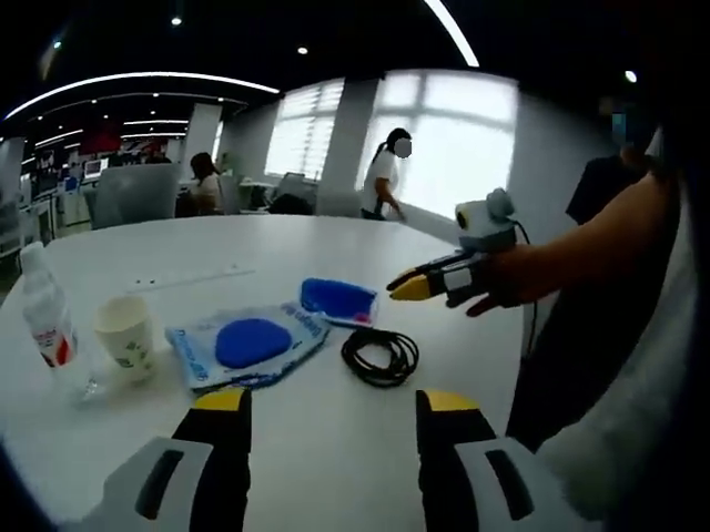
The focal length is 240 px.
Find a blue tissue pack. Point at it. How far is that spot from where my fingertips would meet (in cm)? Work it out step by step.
Where the fingertips would meet: at (342, 369), depth ~ 12.4 cm
Blue tissue pack: at (338, 302), depth ~ 42.1 cm
Ahead = object depth - fingertip depth = 42.1 - 12.4 = 29.7 cm
Right of the fingertips ~ -1.3 cm
Down from the fingertips ~ -0.9 cm
Distance = sqrt(ahead**2 + right**2 + down**2) = sqrt(29.7**2 + (-1.3)**2 + (-0.9)**2) = 29.7 cm
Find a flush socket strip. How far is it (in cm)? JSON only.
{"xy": [189, 275], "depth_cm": 41.6}
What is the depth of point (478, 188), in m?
1.864
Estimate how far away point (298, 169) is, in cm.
349.6
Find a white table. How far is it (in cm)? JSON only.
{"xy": [332, 238], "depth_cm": 84.7}
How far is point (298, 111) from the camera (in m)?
3.321
